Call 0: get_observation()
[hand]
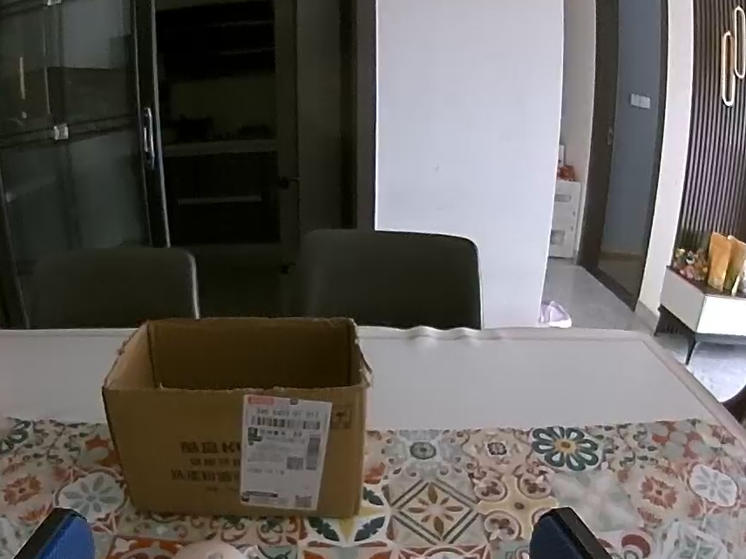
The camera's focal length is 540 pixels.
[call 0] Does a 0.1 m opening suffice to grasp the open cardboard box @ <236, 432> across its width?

no

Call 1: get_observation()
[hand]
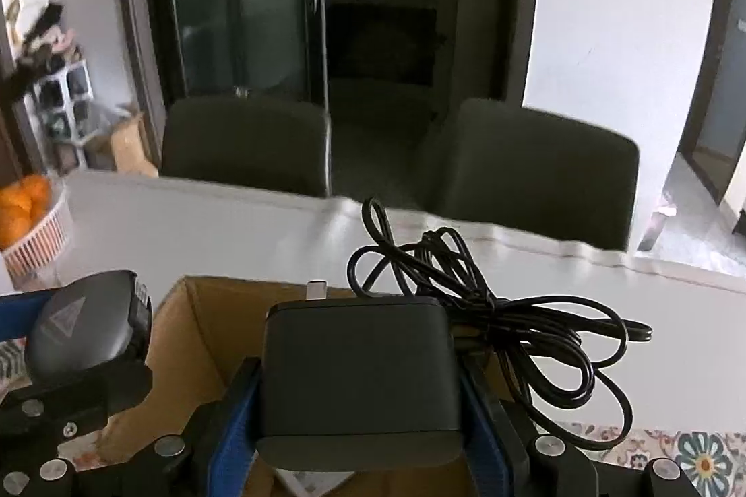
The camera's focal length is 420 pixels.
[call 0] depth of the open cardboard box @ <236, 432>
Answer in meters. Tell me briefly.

0.470 m from the camera.

